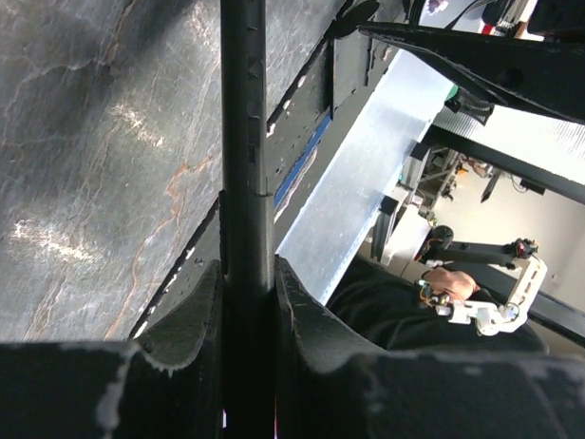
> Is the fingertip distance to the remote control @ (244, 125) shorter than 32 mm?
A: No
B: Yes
A
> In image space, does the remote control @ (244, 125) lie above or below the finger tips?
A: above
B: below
A
